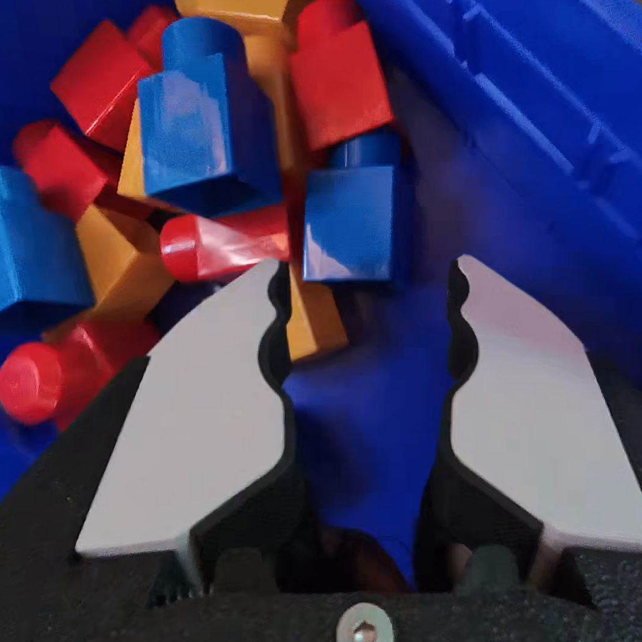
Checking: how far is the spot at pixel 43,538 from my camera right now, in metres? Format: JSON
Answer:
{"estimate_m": 0.068}
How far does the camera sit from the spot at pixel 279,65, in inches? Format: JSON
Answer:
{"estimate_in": 6.8}
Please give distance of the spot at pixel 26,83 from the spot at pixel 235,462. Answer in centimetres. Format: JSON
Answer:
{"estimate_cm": 20.6}
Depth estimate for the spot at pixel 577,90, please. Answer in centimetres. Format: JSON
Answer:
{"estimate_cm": 9.2}
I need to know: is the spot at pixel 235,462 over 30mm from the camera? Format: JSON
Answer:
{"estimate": true}
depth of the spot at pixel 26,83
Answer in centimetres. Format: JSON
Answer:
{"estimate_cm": 20.6}
